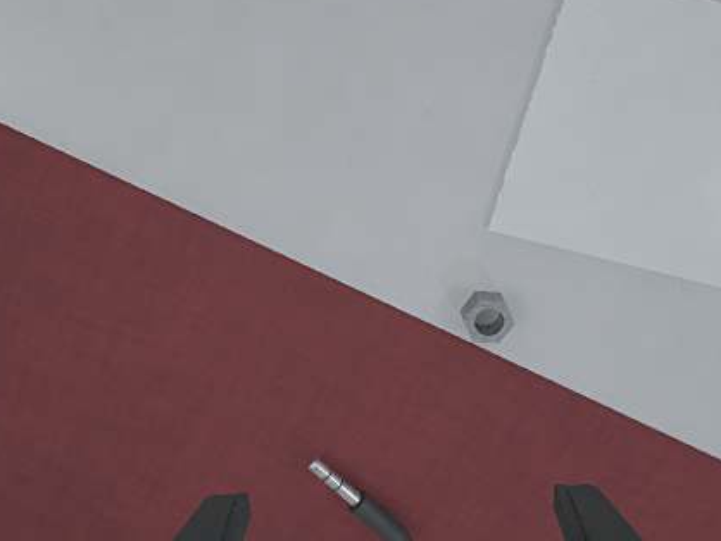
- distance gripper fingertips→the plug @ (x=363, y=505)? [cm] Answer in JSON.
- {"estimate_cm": 18.5}
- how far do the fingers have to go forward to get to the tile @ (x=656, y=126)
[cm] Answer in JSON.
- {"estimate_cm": 15.1}
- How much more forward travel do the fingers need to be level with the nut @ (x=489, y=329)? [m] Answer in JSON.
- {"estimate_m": 0.149}
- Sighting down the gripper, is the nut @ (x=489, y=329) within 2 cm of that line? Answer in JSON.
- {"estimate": false}
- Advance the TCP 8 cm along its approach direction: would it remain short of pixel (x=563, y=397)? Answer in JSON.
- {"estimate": true}
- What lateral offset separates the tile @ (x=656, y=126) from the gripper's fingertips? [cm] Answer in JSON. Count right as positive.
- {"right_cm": 10.3}
